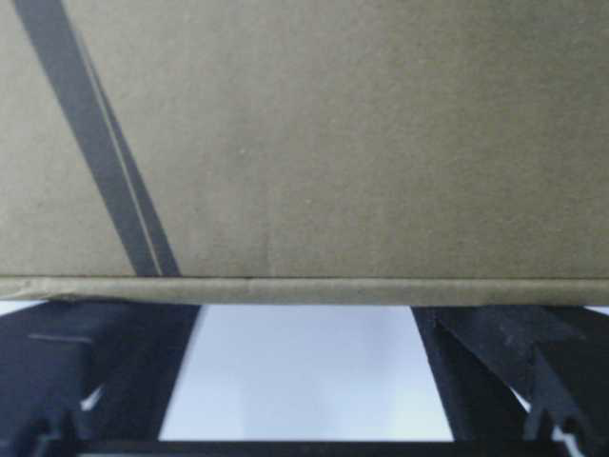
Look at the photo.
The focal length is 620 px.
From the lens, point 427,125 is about 3.6 inches away.
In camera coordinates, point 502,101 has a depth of 3.5 inches.
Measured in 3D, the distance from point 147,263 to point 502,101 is 2.4 inches.
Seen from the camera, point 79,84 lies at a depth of 3.6 inches.
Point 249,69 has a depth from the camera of 3.5 inches.
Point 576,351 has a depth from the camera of 3.4 inches.
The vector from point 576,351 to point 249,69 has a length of 2.4 inches.
